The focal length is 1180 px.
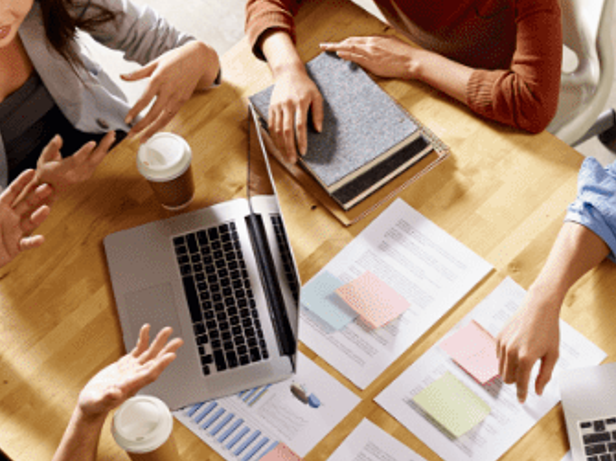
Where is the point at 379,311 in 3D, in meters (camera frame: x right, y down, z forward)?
(0.12, 0.13, 1.94)

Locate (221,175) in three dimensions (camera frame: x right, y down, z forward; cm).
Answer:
(-16, -10, 215)

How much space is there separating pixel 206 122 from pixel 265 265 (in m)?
0.36

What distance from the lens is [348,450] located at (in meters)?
1.82

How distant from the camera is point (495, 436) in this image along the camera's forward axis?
5.94 feet

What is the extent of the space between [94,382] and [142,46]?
2.85 feet

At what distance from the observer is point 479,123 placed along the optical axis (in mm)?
2152

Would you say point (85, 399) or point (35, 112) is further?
point (35, 112)

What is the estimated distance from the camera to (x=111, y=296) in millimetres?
2031

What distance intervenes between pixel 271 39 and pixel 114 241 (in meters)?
0.50

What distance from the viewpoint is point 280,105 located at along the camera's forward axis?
212 centimetres

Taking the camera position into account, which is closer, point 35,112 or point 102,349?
point 102,349

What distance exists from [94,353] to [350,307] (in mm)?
435

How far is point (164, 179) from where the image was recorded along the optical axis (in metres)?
2.02

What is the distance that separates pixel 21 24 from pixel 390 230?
0.84m

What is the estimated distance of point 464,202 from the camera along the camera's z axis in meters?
2.06

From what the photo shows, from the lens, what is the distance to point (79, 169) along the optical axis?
212 centimetres

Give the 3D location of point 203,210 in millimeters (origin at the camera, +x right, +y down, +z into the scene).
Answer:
(-186, -35, 2101)

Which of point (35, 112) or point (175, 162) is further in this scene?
point (35, 112)

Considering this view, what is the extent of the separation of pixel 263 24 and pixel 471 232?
1.95 feet

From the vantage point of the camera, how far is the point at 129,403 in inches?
69.3
